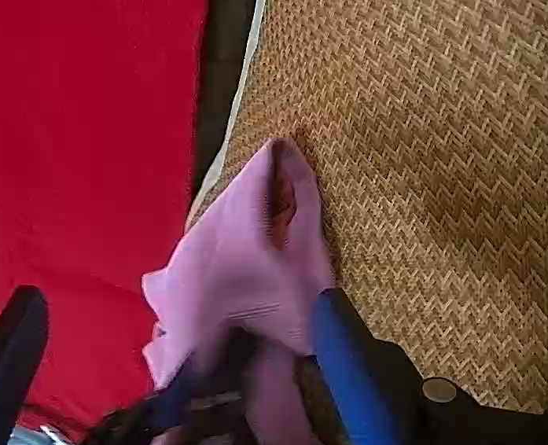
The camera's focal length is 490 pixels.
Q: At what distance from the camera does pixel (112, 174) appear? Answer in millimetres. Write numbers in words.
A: Five hundred thirty-seven millimetres
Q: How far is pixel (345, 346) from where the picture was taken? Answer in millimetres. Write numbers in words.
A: One hundred one millimetres
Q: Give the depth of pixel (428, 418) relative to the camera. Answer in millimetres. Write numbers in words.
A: Eighty-one millimetres
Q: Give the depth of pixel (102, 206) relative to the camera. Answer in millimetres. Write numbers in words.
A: Five hundred sixty-six millimetres
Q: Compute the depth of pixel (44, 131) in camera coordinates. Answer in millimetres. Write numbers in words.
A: Five hundred nineteen millimetres
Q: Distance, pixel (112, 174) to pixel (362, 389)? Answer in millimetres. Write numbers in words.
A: Four hundred ninety-nine millimetres
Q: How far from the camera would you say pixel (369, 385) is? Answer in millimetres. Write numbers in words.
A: Eighty-nine millimetres
